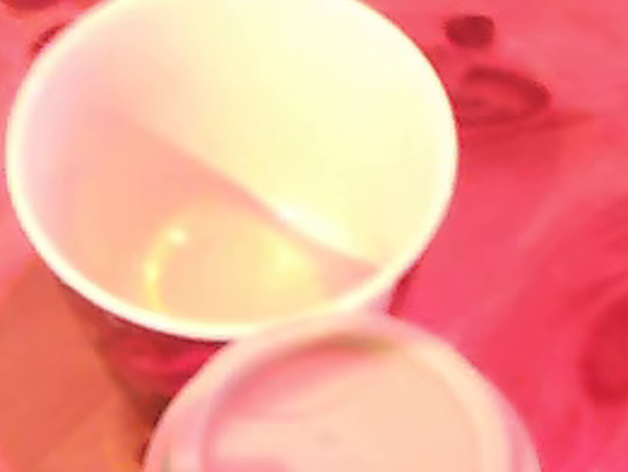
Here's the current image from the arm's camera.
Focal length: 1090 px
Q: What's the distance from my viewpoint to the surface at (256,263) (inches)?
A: About 10.5 in.
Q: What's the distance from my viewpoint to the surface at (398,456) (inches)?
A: About 3.8 in.
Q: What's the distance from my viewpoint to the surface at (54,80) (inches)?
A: About 8.1 in.
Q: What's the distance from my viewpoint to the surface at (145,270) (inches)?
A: About 10.3 in.
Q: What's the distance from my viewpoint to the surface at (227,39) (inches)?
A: About 8.8 in.
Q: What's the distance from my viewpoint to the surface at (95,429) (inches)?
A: About 9.9 in.
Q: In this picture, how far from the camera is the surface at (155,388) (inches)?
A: Estimated at 8.3 in.
